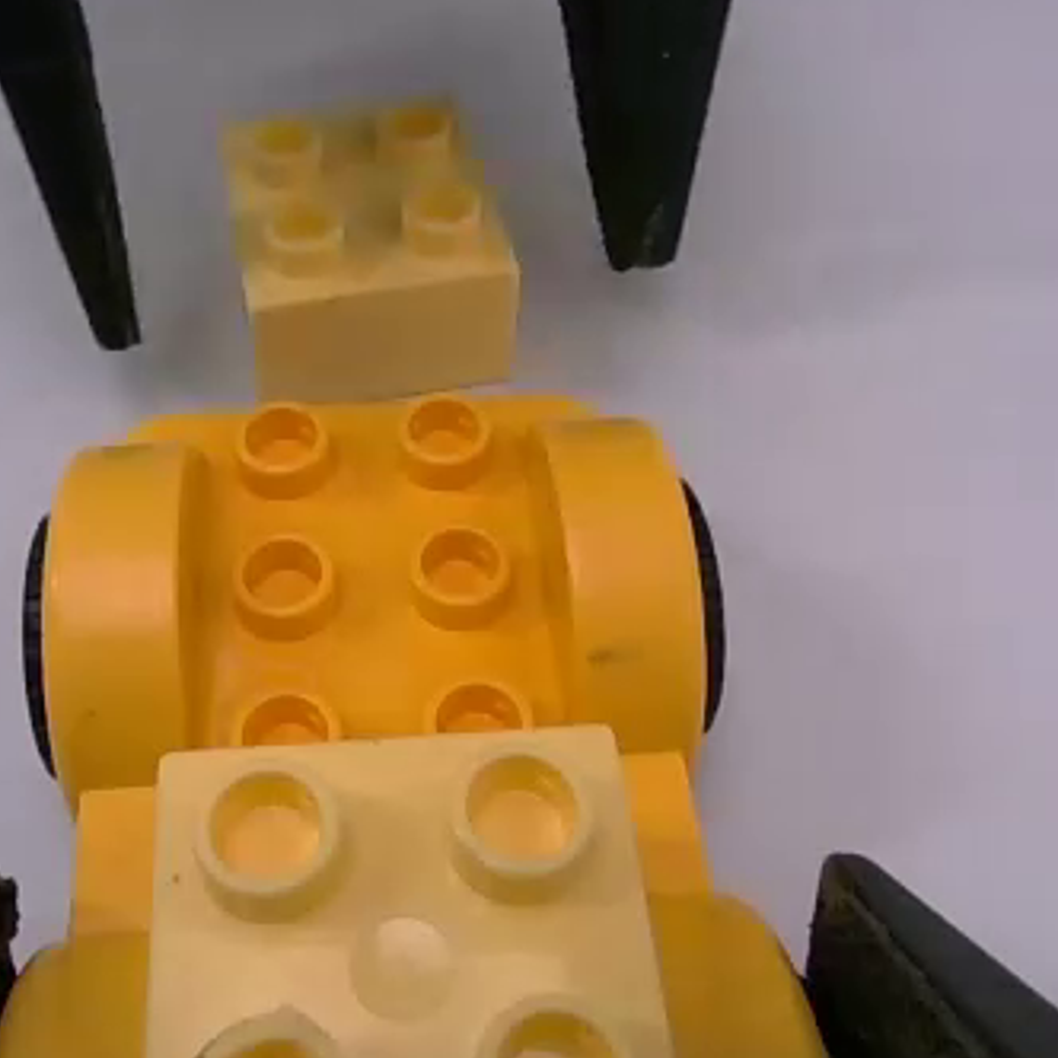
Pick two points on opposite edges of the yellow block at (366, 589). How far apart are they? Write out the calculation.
Real size ≈ 5.6 cm
Edge pixels: (41, 615), (696, 564)
Size in the image = √((696 − 41)² + (615 − 564)²) = 657 px
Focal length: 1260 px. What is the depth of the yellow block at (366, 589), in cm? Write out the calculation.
Depth = focal length × real size / size in the image = 1260 × 5.6 / 657 = 10.7 cm
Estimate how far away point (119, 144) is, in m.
0.192
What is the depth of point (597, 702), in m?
0.106
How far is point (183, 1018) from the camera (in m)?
0.076
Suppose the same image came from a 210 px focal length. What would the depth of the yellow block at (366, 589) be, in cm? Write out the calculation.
Depth = focal length × real size / size in the image = 210 × 5.6 / 657 = 1.8 cm
